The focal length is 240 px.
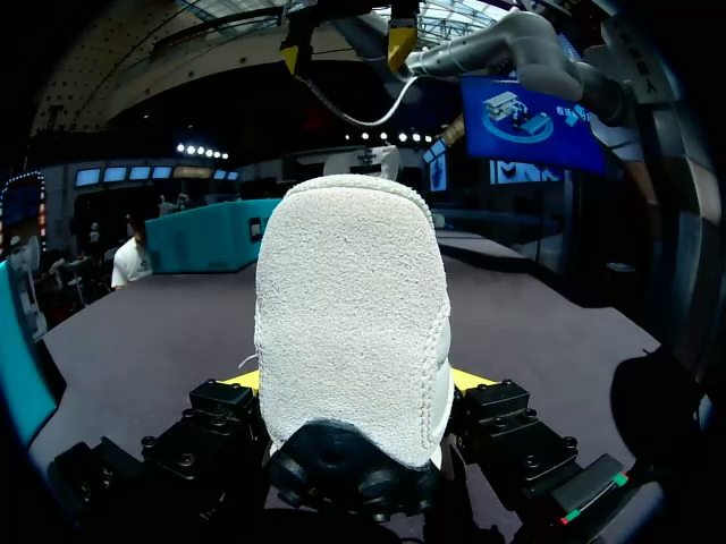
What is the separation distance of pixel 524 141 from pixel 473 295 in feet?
4.915

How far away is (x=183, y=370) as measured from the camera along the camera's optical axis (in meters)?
0.154

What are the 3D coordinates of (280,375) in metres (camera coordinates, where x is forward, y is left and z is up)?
(0.064, 0.024, -0.029)

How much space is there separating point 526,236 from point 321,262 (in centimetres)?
237.9

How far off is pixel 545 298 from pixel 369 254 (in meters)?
0.323

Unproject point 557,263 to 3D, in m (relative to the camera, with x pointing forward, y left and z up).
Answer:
(1.415, -1.536, 0.109)

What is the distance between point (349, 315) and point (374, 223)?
0.028 metres

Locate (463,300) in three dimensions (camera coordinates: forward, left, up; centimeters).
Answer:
(28.0, -12.7, -2.9)

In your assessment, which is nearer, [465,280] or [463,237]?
[465,280]

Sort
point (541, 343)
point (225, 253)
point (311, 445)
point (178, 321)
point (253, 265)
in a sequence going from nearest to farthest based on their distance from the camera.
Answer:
1. point (311, 445)
2. point (541, 343)
3. point (178, 321)
4. point (225, 253)
5. point (253, 265)

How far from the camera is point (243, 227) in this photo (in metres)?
0.451

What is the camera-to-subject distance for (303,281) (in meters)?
0.069

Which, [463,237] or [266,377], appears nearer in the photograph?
[266,377]

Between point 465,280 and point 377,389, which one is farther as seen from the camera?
point 465,280

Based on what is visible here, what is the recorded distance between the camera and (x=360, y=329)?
65mm

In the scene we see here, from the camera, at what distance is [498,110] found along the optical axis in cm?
111.1

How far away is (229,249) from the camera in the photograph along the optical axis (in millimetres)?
418

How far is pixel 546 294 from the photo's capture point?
10.96 inches

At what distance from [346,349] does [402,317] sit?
1.8cm

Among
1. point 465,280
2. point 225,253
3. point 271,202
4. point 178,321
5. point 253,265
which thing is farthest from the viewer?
point 271,202

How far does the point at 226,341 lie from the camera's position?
0.669ft

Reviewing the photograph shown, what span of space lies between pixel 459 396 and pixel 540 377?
119mm

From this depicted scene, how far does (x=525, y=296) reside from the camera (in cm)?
27.7
